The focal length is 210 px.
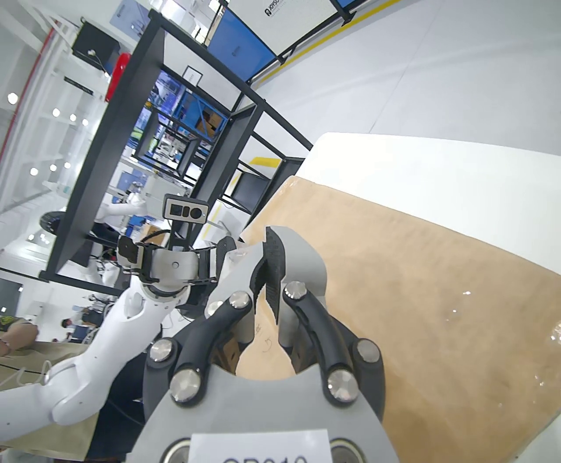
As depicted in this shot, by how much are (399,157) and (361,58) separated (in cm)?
178.7

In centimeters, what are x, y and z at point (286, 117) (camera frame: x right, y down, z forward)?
(15.9, -123.6, 221.4)

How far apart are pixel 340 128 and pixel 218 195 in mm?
1157

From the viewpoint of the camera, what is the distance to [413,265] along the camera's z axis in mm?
131

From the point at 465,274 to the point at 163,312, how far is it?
1.372 ft

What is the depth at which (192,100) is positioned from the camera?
3.31 meters

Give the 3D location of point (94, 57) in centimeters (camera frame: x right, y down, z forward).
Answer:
(-258.6, -262.8, 285.1)

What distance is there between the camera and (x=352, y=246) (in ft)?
0.56

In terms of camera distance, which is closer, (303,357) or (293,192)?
(303,357)

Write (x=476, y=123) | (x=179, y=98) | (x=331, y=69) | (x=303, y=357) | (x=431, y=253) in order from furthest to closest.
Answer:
(x=179, y=98)
(x=331, y=69)
(x=476, y=123)
(x=431, y=253)
(x=303, y=357)

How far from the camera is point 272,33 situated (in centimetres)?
244.2

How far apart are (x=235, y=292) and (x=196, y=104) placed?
4.08 m

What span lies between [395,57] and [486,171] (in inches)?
61.57

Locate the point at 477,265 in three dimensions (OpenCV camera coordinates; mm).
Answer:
(110, 16, 107)

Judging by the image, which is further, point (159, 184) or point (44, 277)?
point (159, 184)

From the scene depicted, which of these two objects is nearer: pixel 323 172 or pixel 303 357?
pixel 303 357

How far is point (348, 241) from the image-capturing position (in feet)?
0.58

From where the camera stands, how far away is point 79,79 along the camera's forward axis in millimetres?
3428

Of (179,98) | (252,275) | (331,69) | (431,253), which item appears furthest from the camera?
(179,98)

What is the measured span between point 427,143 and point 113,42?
14.998 feet

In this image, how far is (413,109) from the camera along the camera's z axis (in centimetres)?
102.6

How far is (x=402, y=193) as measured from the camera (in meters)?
0.33

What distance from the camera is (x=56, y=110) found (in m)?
3.50
